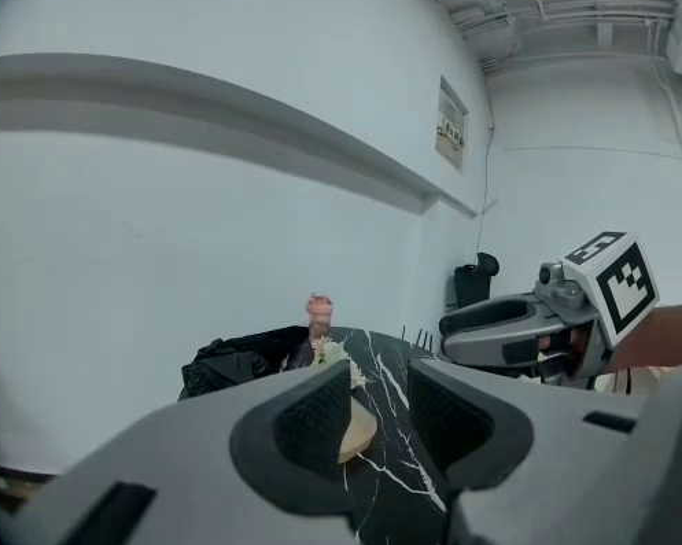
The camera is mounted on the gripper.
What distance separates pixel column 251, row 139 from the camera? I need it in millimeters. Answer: About 598 mm.
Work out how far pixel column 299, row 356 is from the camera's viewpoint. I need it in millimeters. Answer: About 651 mm.
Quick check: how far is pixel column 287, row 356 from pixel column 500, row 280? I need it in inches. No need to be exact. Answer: About 65 in.
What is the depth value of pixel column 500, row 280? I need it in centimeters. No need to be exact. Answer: About 138 cm.
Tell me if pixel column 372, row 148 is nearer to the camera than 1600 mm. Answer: Yes.
